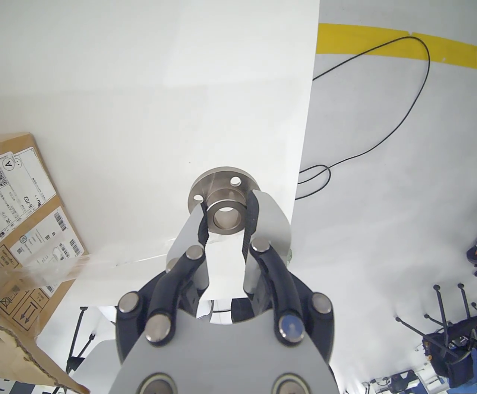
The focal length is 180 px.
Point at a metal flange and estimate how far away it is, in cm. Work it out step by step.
Position in the image: (224, 188)
Edges: (192, 186), (245, 208)
Span in pixels = sqrt((245 - 192)^2 + (208 - 186)^2) = 57 px
True span ≈ 4.0 cm
Depth = focal length * true span / span in pixels = 180 * 4.0 / 57 = 12.6 cm
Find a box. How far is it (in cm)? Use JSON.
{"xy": [37, 230], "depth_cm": 23.1}
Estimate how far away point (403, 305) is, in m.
1.512
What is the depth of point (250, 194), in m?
0.122
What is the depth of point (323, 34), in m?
0.670
